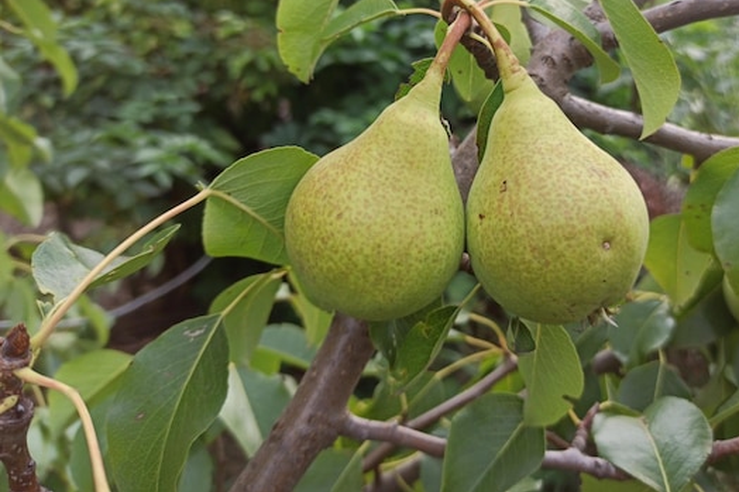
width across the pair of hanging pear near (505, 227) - 0.12 metres.
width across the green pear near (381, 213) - 0.06 metres.
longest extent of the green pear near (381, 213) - 0.09 metres.
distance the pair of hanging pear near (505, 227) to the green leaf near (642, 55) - 0.10 metres.
